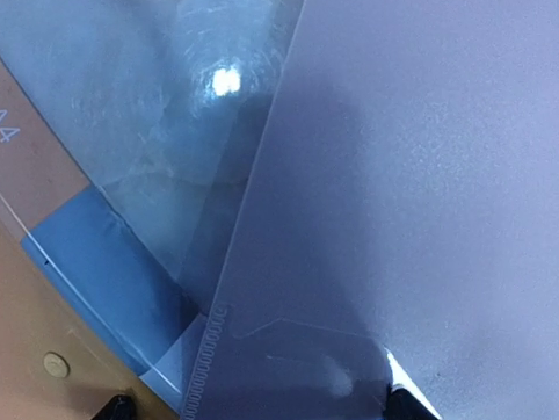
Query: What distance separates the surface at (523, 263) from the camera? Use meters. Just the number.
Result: 0.10
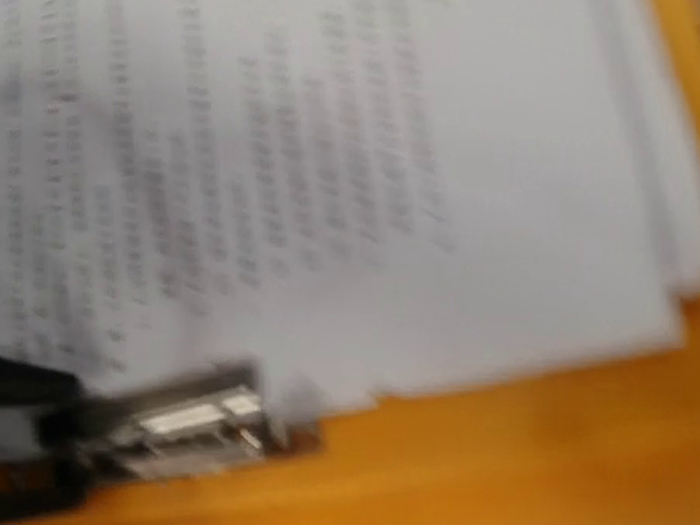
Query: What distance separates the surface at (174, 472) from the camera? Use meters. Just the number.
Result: 0.20
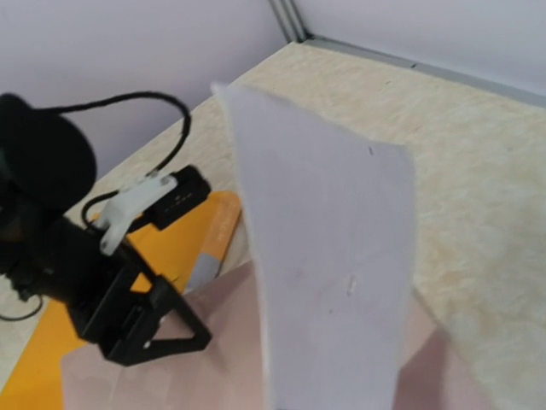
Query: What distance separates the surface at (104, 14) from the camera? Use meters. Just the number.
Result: 0.63
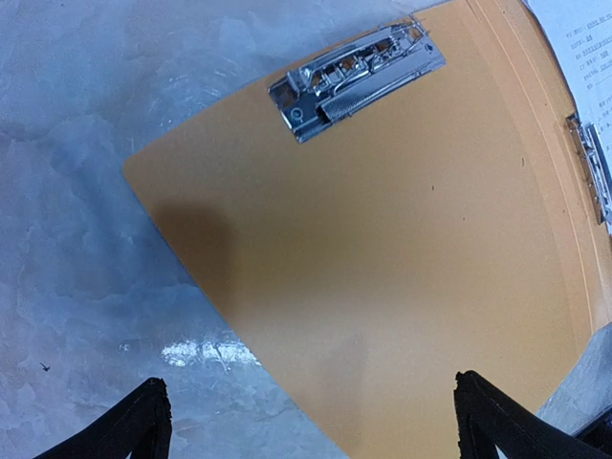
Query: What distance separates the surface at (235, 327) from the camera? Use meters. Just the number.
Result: 0.14
